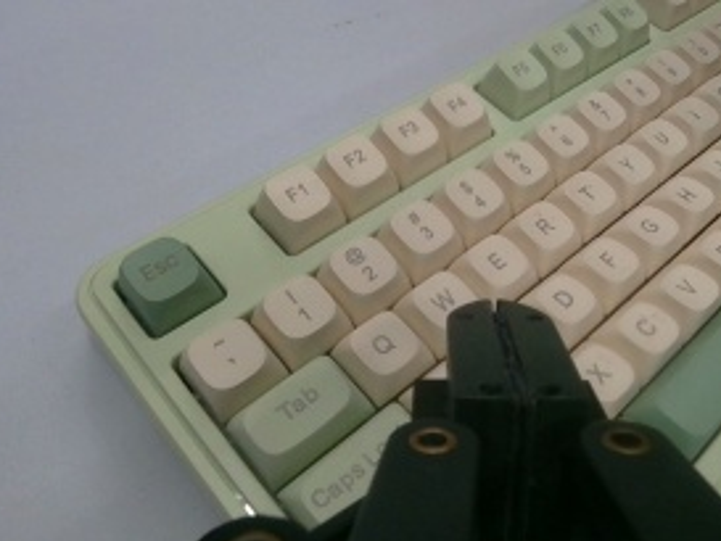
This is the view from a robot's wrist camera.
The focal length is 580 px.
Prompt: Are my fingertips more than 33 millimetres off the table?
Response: Yes.

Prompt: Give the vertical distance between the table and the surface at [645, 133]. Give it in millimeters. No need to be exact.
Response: About 31 millimetres.

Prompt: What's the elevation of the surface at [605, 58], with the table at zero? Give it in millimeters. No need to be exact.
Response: About 32 millimetres.

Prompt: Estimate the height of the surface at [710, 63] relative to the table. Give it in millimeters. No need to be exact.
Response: About 32 millimetres.

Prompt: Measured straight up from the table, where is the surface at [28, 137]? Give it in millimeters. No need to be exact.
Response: About 0 millimetres.

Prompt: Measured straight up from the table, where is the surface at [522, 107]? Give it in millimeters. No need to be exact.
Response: About 32 millimetres.

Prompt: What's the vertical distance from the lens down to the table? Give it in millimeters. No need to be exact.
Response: About 146 millimetres.

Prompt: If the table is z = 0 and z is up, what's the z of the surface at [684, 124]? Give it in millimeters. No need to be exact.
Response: About 30 millimetres.

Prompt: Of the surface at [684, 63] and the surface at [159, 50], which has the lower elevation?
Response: The surface at [159, 50].

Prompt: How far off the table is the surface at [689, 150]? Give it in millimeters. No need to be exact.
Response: About 28 millimetres.

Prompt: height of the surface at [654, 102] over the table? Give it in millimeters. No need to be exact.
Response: About 32 millimetres.

